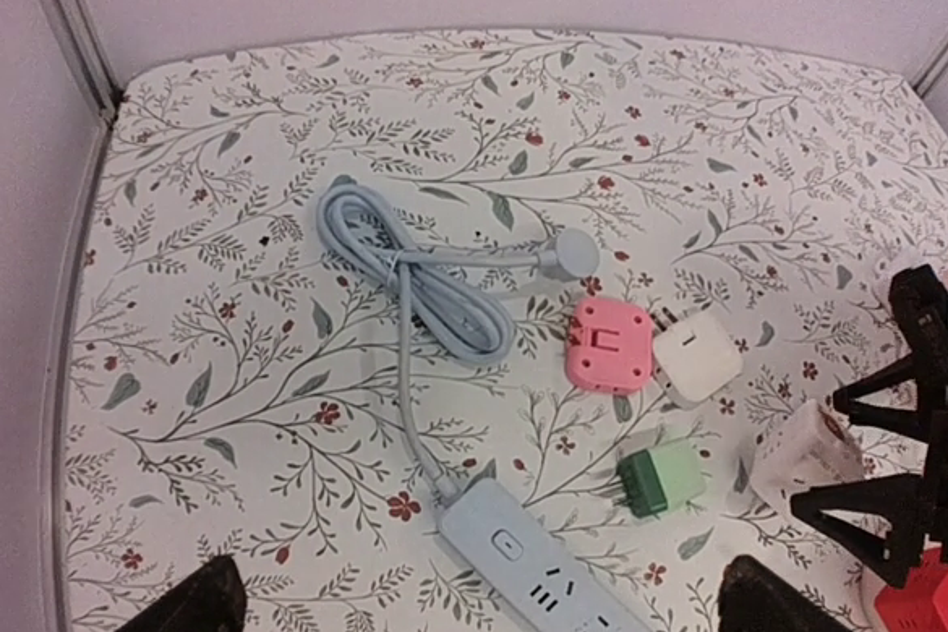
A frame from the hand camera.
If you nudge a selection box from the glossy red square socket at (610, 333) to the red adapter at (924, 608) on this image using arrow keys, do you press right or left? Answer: right
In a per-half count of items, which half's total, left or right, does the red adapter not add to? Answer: left
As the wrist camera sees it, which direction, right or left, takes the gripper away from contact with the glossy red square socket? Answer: left
